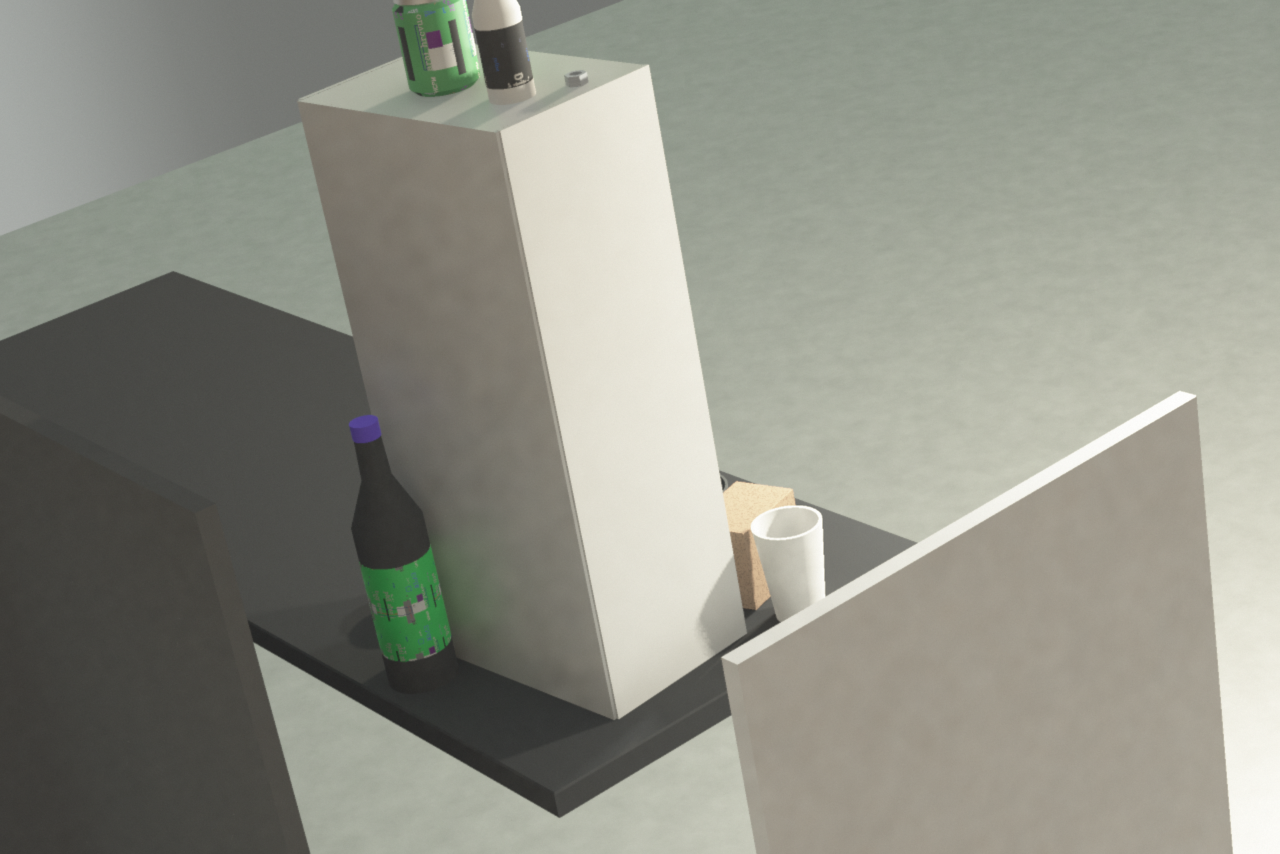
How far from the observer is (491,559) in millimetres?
2463

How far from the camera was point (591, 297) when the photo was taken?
7.495 feet

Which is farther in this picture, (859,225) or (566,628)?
(859,225)

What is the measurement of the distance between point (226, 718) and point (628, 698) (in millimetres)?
472

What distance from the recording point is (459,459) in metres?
2.429

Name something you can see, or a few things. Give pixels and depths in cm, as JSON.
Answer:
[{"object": "cup", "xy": [791, 557], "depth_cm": 248.8}, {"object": "nut", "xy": [576, 78], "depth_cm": 225.0}]

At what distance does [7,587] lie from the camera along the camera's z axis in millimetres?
2452

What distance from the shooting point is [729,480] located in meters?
2.873

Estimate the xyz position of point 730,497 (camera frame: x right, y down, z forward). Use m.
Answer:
(0.098, 0.077, 2.620)

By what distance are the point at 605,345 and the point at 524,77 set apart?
267 mm

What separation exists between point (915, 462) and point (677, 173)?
1.975 m

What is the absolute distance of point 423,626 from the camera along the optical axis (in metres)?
2.508

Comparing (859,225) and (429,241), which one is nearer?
(429,241)

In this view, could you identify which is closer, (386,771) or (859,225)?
(386,771)

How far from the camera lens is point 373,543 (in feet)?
8.087

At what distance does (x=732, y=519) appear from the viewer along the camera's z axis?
257.1 centimetres

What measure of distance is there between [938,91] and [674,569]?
438.0 centimetres

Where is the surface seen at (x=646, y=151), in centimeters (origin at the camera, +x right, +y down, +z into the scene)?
(0.6, -26.3, 229.9)
